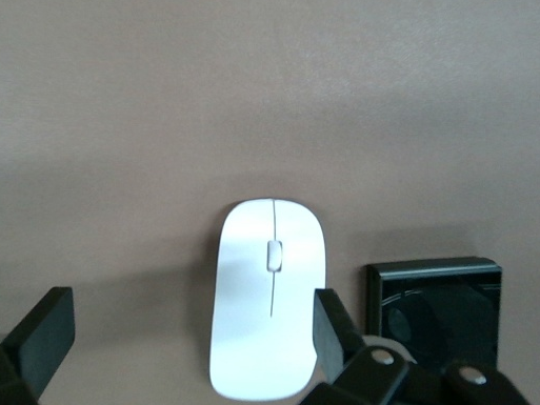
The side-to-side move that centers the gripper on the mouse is 3.6 cm right.
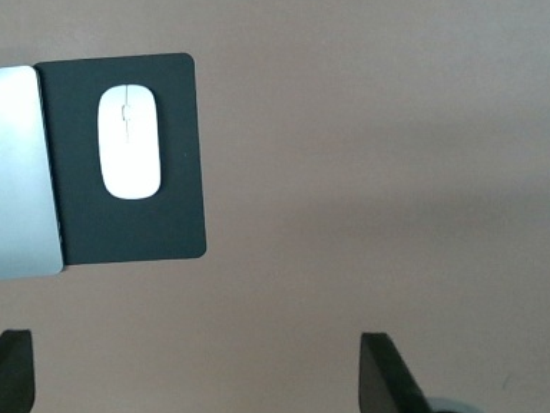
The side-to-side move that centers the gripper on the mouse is 9.3 cm left.
